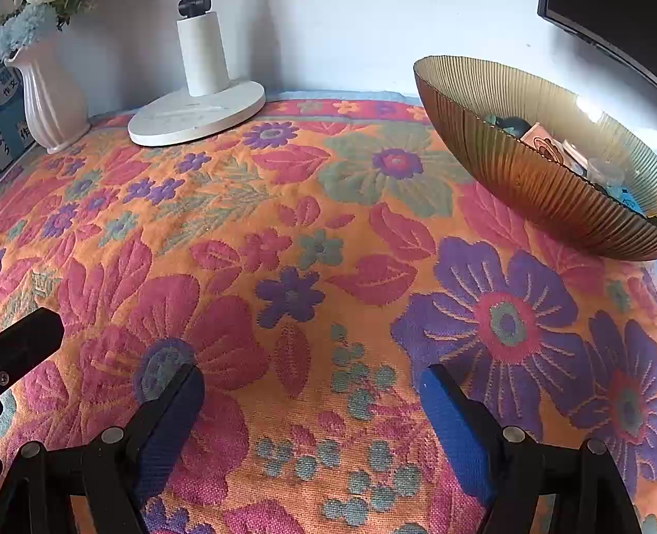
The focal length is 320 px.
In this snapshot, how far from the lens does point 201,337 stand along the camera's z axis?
0.134 metres

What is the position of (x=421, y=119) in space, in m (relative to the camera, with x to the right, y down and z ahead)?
(0.093, -0.146, 0.286)

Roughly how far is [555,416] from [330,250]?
5.58 inches

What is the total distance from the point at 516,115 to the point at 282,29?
11.58 inches

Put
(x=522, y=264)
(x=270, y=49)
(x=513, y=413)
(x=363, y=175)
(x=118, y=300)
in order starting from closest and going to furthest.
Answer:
(x=513, y=413)
(x=118, y=300)
(x=522, y=264)
(x=363, y=175)
(x=270, y=49)

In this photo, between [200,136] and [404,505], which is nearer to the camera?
[404,505]

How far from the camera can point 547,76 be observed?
301mm

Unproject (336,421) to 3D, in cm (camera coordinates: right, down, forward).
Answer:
(0.4, 5.8, 11.2)

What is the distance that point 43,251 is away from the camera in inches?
6.74

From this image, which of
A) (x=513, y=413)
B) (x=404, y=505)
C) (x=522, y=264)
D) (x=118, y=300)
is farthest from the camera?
(x=522, y=264)

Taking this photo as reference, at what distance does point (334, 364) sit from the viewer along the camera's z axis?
0.419ft

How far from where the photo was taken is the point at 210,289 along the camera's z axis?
0.499 feet

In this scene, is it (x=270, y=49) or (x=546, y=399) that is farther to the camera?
(x=270, y=49)

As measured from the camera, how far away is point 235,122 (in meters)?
0.273

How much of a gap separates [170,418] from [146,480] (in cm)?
2.3

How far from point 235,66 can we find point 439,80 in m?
0.274

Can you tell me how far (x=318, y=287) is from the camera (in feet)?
0.506

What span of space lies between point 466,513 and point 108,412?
0.152 meters

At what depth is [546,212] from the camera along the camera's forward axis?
0.144 metres

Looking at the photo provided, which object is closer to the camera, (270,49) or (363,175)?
(363,175)

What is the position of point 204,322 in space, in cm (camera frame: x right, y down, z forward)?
(-5.7, 2.6, 14.0)

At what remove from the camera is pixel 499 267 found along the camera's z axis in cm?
16.3

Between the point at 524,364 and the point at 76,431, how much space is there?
0.208 metres
